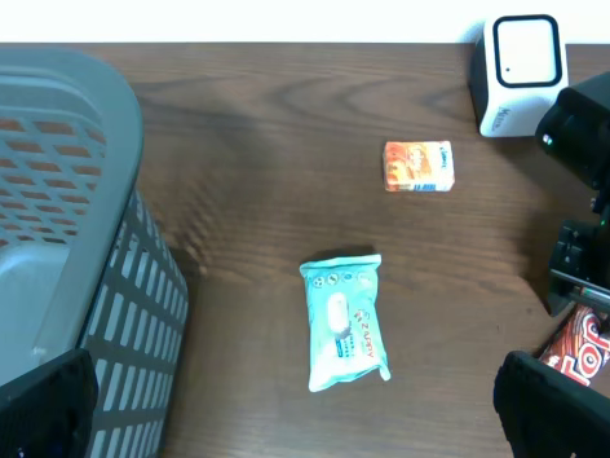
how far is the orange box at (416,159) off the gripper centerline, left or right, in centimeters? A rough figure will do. 14 cm right
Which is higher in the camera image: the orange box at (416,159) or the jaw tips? the orange box at (416,159)
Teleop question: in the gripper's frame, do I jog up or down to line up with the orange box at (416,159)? down
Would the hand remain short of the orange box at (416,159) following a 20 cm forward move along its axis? yes
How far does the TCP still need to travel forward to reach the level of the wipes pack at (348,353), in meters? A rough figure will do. 0.23 m
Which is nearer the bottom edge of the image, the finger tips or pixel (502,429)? pixel (502,429)
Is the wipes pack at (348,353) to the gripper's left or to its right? right
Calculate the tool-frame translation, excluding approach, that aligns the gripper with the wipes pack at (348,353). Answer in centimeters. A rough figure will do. 5 cm right, then 21 cm down
